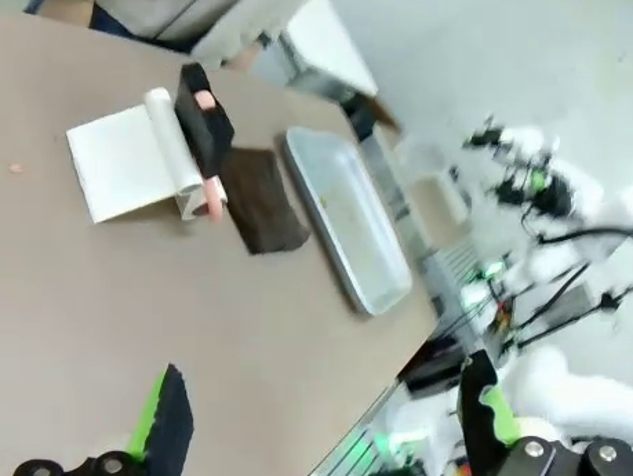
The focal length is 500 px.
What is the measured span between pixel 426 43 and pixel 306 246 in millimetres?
3624

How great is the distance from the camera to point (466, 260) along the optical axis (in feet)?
8.500

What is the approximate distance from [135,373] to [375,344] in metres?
0.503

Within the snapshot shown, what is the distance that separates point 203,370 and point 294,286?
238 mm

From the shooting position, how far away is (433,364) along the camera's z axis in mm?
2320

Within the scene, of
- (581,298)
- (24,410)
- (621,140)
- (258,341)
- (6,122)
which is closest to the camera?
(24,410)

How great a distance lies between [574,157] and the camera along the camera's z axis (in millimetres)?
3449

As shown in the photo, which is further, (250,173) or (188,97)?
(250,173)

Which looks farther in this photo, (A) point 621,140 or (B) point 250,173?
(A) point 621,140

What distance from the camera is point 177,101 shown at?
17.59 inches

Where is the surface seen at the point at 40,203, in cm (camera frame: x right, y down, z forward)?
(-24.3, -2.8, 39.3)

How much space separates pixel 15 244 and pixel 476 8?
408.9cm

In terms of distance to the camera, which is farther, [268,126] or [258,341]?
[268,126]

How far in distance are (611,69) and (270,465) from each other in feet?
12.742

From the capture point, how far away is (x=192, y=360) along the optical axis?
0.475m

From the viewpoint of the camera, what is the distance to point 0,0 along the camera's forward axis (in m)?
1.467

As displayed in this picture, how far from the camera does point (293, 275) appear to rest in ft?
2.330

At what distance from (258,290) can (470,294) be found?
1.786 metres

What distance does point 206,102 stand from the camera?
0.410m

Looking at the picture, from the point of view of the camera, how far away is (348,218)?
0.969 metres

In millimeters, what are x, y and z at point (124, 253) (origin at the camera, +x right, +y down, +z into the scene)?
(-185, 16, 460)

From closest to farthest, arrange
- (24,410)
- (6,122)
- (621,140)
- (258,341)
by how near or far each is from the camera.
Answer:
(24,410)
(6,122)
(258,341)
(621,140)

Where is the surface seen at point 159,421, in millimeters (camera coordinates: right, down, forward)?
(-37, 44, 110)
